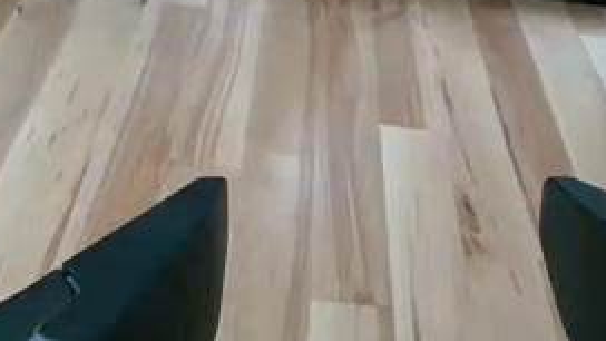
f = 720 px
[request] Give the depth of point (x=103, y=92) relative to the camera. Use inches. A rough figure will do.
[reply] 19
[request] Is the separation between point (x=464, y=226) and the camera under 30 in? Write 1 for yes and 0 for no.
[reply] 1
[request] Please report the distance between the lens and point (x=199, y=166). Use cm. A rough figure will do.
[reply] 44
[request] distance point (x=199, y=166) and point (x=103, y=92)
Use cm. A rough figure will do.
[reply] 9
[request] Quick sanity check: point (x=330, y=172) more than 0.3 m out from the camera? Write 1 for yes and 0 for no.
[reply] 1
